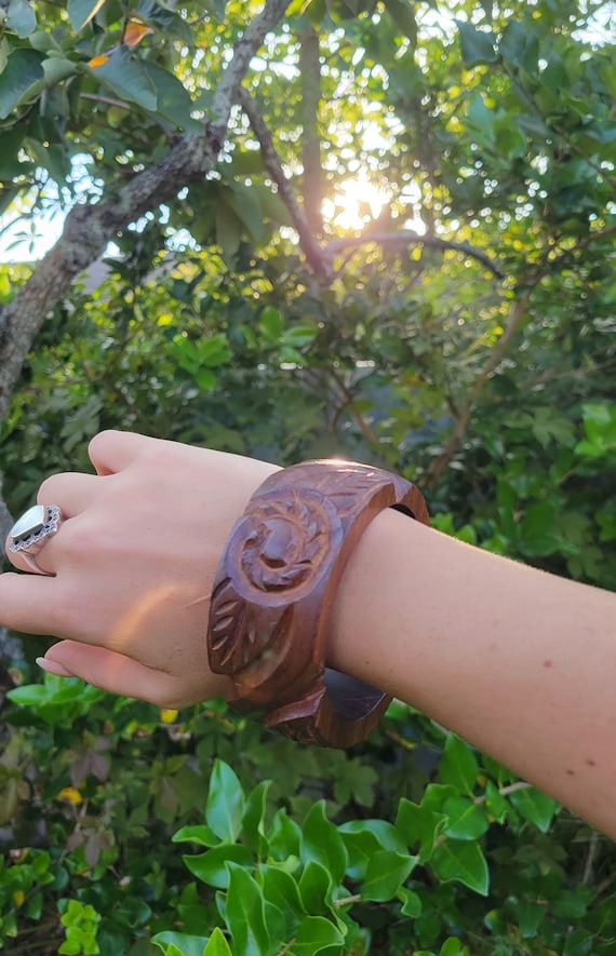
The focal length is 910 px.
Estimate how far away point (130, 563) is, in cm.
27.5
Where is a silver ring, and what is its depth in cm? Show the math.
Position in the image: (34, 533)
Edge pixels: (23, 559), (48, 505)
Size in pixels = sqrt((48 - 23)^2 + (559 - 505)^2) = 60 px
Real size ≈ 1.9 cm
Depth = focal length * real size / size in pixels = 910 * 1.9 / 60 = 28.8 cm
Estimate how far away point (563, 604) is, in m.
0.234
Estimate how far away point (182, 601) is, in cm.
26.9
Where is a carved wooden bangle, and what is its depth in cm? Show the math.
Position in the image: (298, 598)
Edge pixels: (279, 728), (320, 462)
Size in pixels = sqrt((320 - 279)^2 + (728 - 462)^2) = 269 px
Real size ≈ 7.5 cm
Depth = focal length * real size / size in pixels = 910 * 7.5 / 269 = 25.4 cm
